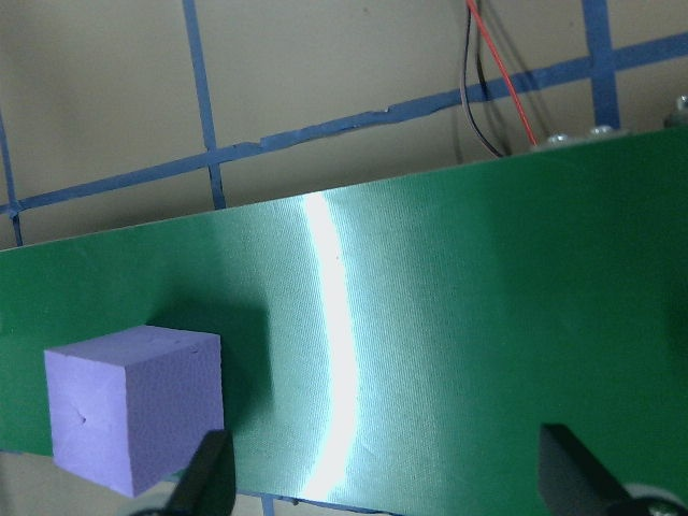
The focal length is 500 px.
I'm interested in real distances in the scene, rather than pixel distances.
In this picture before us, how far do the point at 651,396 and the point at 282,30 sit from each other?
0.266 meters

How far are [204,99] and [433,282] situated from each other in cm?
21.7

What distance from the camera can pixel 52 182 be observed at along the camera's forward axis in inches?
16.51

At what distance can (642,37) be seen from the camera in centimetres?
21.5

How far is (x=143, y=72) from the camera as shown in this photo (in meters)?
0.354

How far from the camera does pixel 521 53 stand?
0.238m

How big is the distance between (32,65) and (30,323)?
22.2cm

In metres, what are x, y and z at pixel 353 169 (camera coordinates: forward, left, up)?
(0.287, -0.003, 0.051)

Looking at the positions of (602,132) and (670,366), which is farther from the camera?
(602,132)

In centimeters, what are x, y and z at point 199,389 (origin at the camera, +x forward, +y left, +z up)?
(25.1, 7.5, -6.7)

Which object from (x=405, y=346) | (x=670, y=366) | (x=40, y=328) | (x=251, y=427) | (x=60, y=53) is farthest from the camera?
(x=60, y=53)

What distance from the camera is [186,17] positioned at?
330 millimetres

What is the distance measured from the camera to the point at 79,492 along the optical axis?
18.34 inches

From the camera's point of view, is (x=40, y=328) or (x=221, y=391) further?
(x=40, y=328)

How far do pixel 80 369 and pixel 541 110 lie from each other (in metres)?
0.251

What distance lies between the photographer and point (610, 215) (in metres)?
0.170

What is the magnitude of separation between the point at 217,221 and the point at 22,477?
449 millimetres

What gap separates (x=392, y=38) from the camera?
0.267 m

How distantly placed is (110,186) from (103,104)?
2.43 inches

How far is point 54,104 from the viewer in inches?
15.94

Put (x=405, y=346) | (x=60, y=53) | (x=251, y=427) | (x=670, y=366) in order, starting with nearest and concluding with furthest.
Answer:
1. (x=670, y=366)
2. (x=405, y=346)
3. (x=251, y=427)
4. (x=60, y=53)

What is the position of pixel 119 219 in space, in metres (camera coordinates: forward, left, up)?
(0.386, 0.177, 0.029)

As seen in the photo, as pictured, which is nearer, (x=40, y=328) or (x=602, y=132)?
(x=602, y=132)
